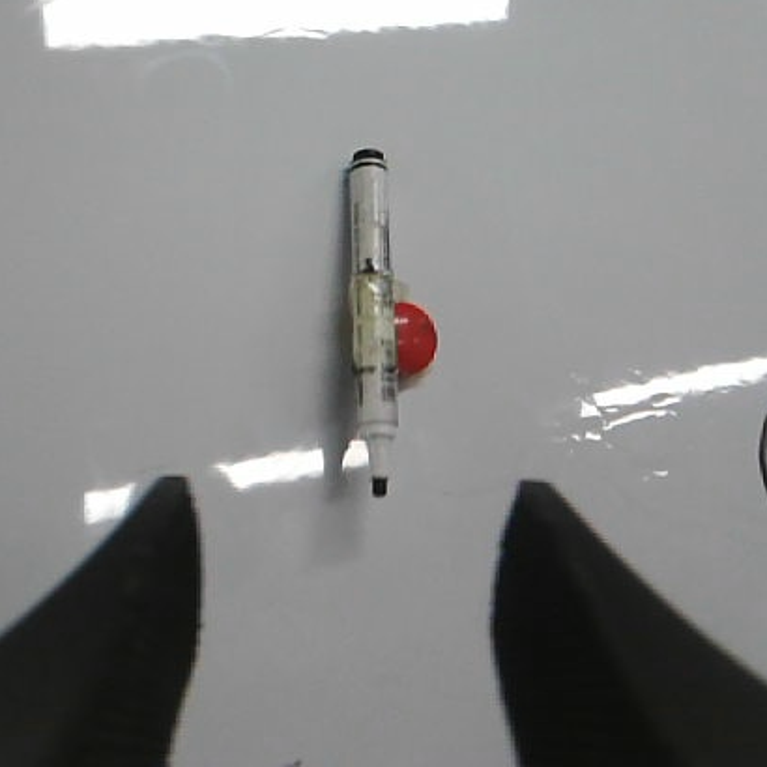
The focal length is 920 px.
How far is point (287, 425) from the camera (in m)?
0.333
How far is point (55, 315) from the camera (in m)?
0.313
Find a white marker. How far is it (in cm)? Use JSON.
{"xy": [373, 289], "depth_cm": 32.5}
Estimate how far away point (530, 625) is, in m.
0.098
